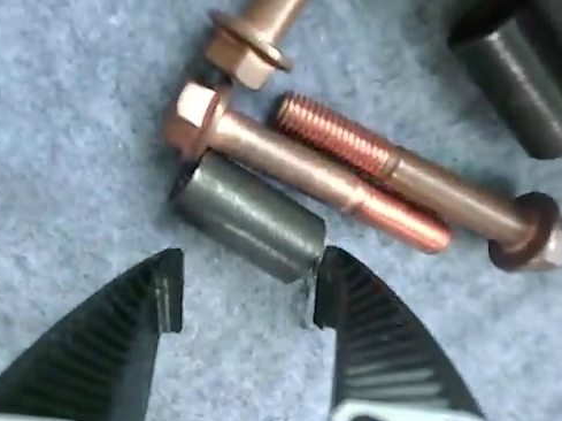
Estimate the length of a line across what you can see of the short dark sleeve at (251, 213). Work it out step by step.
Physical size ≈ 1.8 cm
Endpoints: (230, 249), (270, 185)
Size in the image = √((270 - 230)² + (249 - 185)²) = 75 px
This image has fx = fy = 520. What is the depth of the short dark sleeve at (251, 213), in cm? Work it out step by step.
Depth = focal length · physical size / size in the image = 520 · 1.8 / 75 = 12.5 cm
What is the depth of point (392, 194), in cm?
13.3
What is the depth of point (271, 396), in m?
0.16
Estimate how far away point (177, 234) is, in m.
0.14
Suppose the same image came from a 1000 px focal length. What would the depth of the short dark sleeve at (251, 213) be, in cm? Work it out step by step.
Depth = focal length · physical size / size in the image = 1000 · 1.8 / 75 = 24.0 cm
